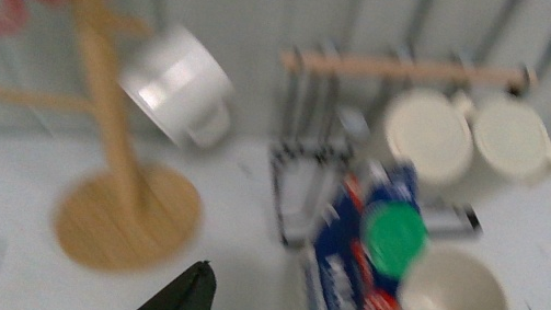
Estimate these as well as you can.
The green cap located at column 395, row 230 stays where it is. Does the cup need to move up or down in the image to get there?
down
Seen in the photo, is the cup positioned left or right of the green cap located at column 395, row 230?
left
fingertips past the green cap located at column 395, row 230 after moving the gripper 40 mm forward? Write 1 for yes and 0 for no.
0
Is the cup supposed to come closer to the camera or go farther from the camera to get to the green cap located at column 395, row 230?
closer
